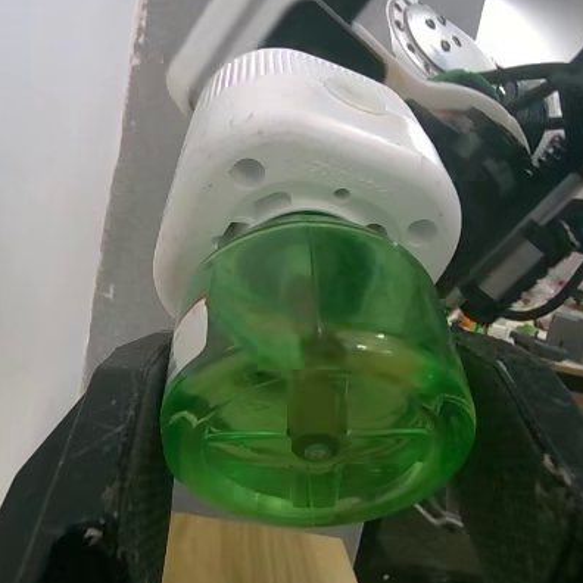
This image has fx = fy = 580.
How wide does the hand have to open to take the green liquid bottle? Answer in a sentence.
To fit around the green liquid bottle, the fingers should spread 1.5 inches.
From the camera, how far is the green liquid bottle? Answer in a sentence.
The camera sees the green liquid bottle at a depth of 2.8 inches.
